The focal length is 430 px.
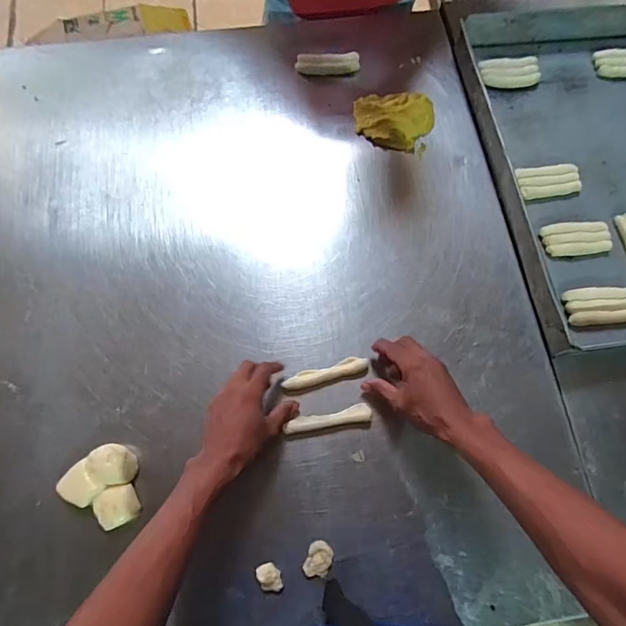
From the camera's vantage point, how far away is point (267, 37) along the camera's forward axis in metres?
0.802

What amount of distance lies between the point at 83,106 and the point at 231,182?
313 millimetres

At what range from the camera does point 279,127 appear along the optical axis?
75.2 cm

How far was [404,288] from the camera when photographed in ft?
2.120

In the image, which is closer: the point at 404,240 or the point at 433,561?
the point at 433,561

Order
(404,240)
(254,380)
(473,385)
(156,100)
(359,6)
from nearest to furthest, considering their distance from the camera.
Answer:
(254,380) < (473,385) < (404,240) < (156,100) < (359,6)

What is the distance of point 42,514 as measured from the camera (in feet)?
1.770

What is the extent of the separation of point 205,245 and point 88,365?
0.242 meters

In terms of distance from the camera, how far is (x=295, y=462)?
0.567 meters

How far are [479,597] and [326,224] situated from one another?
546 mm

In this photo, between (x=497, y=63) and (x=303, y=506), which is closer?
(x=303, y=506)

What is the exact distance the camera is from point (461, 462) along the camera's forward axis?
566mm

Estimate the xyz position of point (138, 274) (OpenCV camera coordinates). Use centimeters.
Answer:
(-26.5, -5.8, 65.4)

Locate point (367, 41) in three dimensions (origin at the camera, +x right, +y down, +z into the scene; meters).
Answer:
(0.101, -0.499, 0.791)

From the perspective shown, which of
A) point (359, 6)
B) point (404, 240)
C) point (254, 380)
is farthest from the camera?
point (359, 6)

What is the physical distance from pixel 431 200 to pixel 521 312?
22.4 cm

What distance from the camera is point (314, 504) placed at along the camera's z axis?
21.88 inches

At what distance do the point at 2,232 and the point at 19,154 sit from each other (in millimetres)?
155

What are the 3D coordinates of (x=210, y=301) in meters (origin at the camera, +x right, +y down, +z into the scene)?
(-0.153, -0.017, 0.641)

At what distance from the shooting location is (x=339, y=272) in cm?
65.8

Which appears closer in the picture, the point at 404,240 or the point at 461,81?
the point at 404,240

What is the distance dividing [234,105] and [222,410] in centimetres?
54.7

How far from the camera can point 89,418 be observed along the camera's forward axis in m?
0.584
